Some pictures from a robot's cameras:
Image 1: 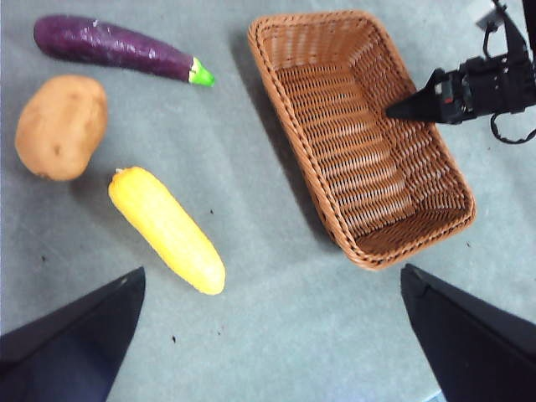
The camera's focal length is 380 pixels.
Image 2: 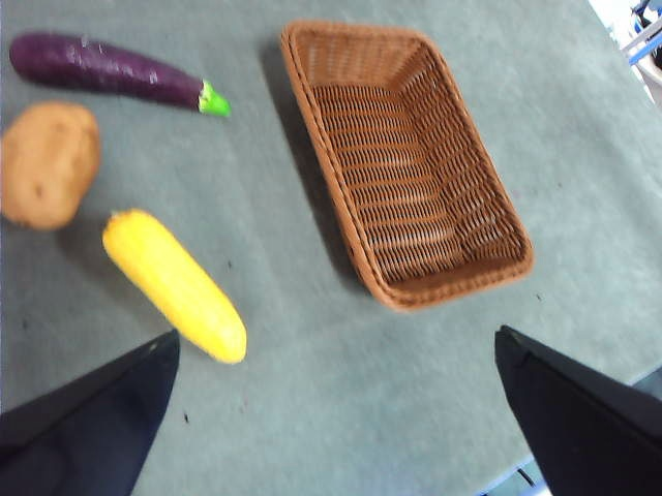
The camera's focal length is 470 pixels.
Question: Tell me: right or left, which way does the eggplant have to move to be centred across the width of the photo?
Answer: Right.

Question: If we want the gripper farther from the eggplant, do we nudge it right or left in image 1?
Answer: Right.

